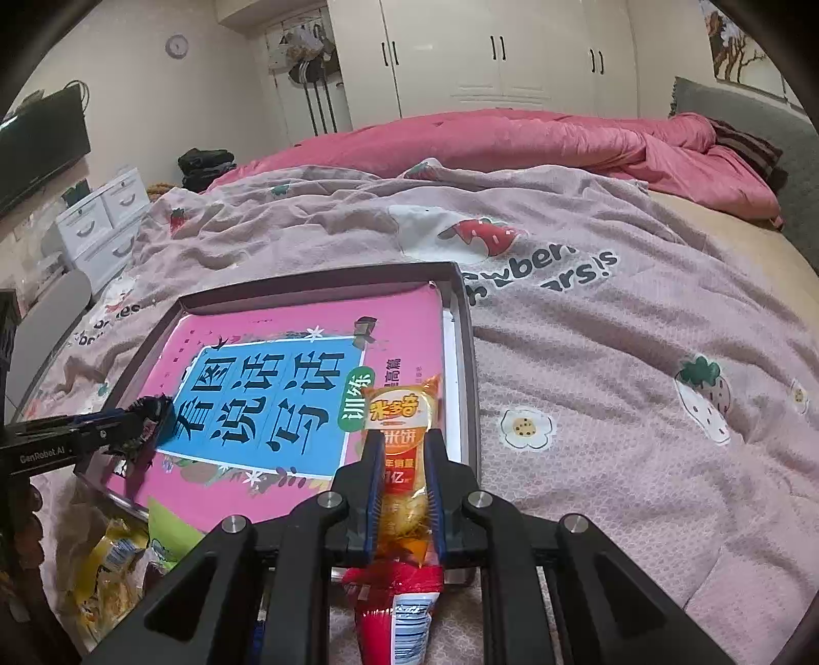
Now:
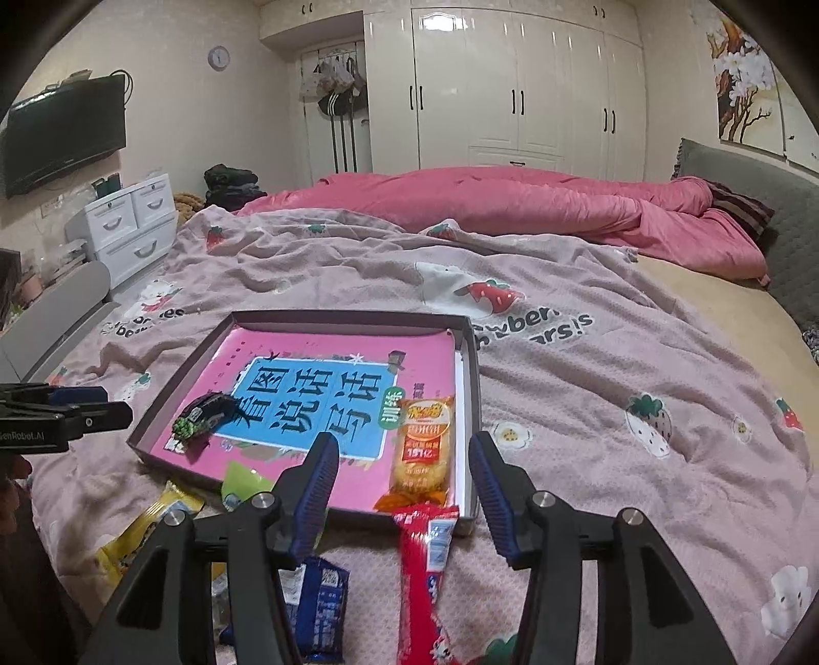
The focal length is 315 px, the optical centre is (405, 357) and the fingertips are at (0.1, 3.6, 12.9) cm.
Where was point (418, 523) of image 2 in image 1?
[379, 598]
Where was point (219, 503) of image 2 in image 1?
[152, 546]
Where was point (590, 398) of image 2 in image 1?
[630, 364]
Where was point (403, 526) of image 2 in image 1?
[355, 603]
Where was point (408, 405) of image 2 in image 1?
[374, 396]
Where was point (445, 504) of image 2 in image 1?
[424, 563]
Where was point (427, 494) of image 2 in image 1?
[397, 544]
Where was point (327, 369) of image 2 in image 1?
[279, 351]
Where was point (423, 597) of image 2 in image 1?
out of view
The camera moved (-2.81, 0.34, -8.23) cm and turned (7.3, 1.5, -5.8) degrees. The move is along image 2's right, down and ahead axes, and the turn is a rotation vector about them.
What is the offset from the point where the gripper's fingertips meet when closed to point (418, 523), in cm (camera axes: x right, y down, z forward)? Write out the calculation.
In image 1: (379, 598)
Lens distortion: too large to triangulate
Estimated depth: about 15.7 cm
Right of the camera: about 0.7 cm
Down from the camera: about 9.2 cm
From the fingertips = (right, down, depth) - fingertips = (0.7, 9.2, 15.7) - (0.1, 3.6, 12.9) = (0.6, 5.6, 2.8) cm
Between the fingers? no
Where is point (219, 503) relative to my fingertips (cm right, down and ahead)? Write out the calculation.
In image 1: (152, 546)
Lens distortion: too large to triangulate
Estimated depth: about 19.3 cm
Right of the camera: about -14.4 cm
Down from the camera: about 11.3 cm
From the fingertips = (right, down, depth) - fingertips = (-14.4, 11.3, 19.3) - (0.1, 3.6, 12.9) = (-14.5, 7.7, 6.4) cm
Between the fingers? no
